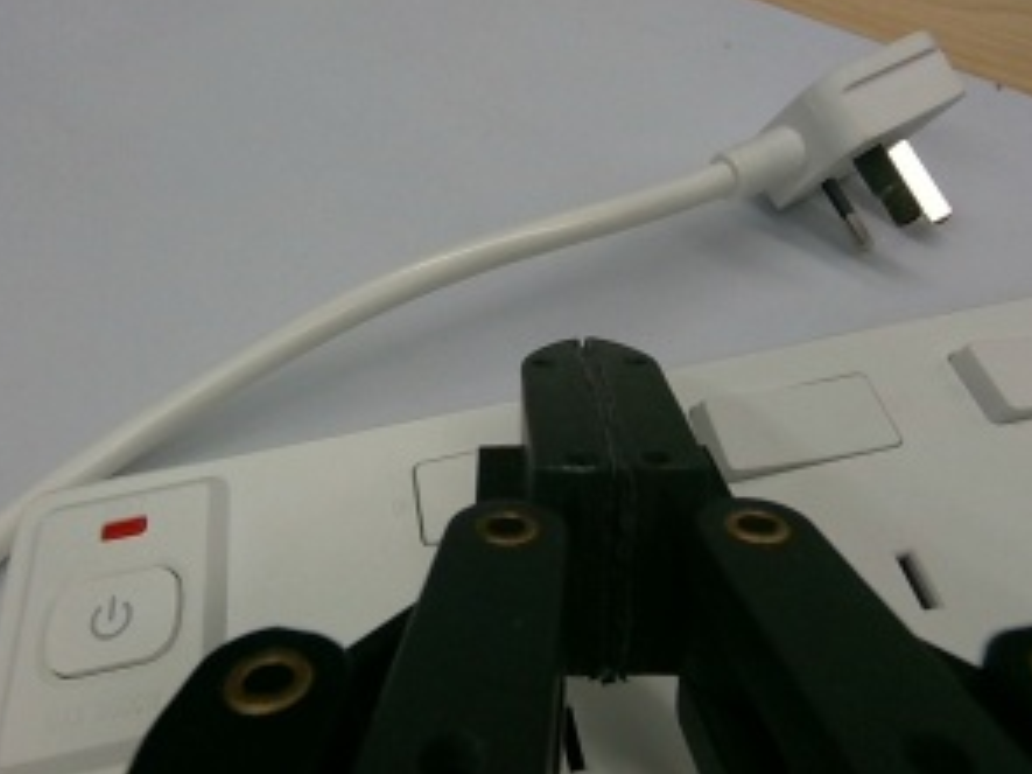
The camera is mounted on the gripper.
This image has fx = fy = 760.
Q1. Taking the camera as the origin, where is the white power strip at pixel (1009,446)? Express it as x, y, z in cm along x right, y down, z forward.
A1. (7.4, 1.4, 11.3)

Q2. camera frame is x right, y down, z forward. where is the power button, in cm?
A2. (-5.5, 3.6, 10.3)

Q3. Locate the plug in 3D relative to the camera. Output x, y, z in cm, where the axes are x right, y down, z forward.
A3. (6.6, -4.7, 15.0)

